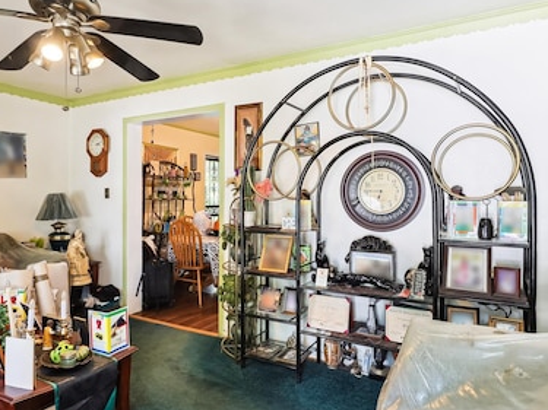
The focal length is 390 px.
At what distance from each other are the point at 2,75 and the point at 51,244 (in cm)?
174

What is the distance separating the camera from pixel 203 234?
17.2 feet

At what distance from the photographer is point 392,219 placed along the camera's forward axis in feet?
9.20

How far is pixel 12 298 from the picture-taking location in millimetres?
1930

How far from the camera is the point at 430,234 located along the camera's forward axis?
8.84ft

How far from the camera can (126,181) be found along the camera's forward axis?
4.13m

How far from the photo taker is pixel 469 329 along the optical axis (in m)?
1.83

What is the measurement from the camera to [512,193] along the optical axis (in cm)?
241

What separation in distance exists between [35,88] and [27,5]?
210 cm

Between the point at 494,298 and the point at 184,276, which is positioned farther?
the point at 184,276

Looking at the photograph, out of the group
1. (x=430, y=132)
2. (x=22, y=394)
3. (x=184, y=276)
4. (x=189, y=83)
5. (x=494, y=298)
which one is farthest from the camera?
(x=184, y=276)

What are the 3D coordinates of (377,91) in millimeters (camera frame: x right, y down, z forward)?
(738, -821, 2850)

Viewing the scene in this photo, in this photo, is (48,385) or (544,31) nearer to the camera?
(48,385)

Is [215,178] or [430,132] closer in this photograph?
[430,132]

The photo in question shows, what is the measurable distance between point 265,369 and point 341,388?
58cm

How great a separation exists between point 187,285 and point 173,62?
3307 millimetres

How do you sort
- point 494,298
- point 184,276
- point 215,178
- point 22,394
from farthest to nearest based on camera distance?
point 215,178, point 184,276, point 494,298, point 22,394

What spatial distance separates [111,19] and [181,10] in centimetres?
72

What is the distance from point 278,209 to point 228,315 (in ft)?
3.10

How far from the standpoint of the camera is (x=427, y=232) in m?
2.71

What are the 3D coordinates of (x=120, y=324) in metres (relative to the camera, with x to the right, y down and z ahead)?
(-0.80, 0.62, 2.02)

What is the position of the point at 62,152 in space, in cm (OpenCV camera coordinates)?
(-248, -61, 446)

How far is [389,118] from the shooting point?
111 inches
